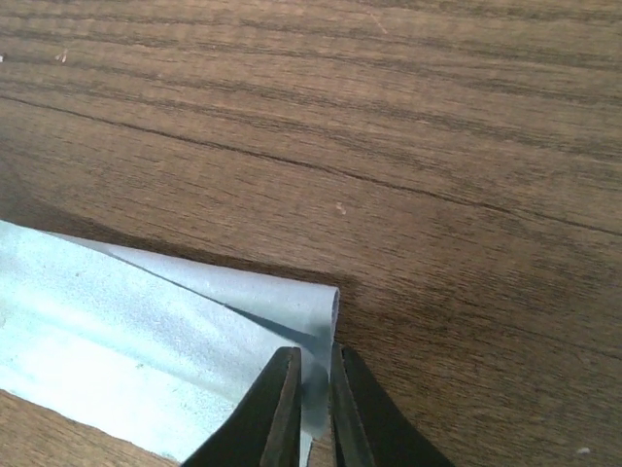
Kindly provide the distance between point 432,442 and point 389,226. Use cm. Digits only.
5.9

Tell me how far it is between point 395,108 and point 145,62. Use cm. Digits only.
9.6

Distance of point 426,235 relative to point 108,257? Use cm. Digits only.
9.9

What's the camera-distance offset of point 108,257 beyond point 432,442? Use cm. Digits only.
2.1

